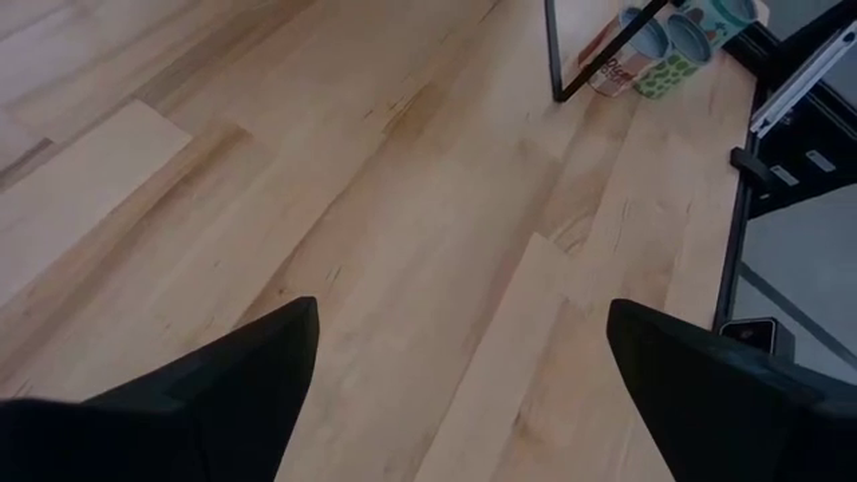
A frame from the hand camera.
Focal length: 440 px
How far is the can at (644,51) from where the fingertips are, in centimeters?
39.9
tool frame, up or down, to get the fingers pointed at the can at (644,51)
up
